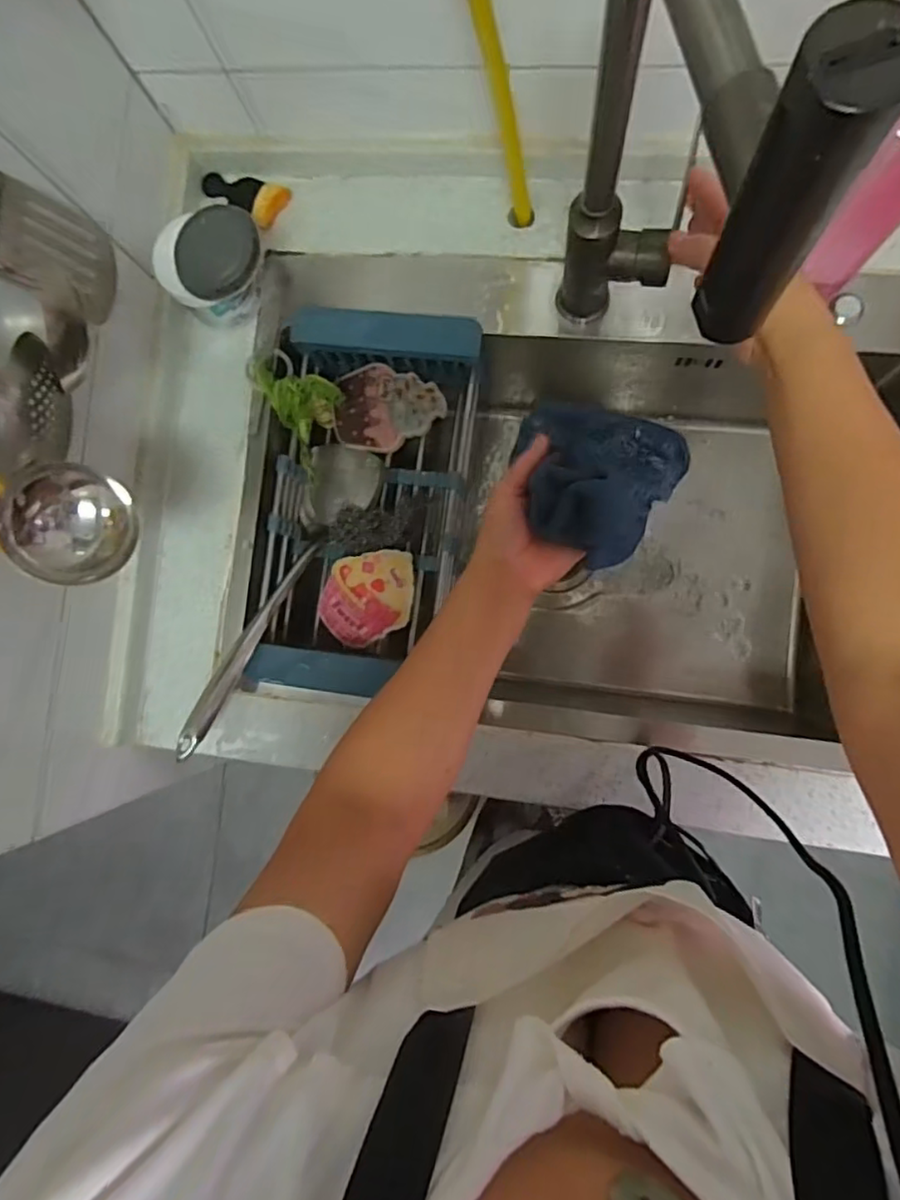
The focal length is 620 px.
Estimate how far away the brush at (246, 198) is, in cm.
63.3
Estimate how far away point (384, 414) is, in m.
0.653
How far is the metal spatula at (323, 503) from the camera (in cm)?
63.4
